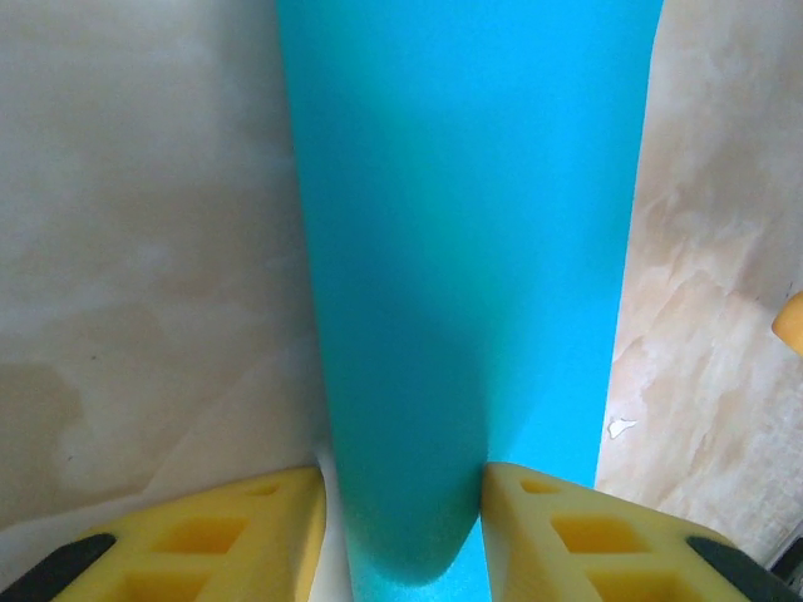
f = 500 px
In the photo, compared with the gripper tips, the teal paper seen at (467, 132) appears higher.
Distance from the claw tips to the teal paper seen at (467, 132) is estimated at 64 mm.
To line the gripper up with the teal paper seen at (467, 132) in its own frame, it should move 11 mm right and 63 mm up.
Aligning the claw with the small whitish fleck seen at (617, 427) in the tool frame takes 69 mm right and 30 mm down.
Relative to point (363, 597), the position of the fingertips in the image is higher.
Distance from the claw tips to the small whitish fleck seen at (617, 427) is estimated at 93 mm.
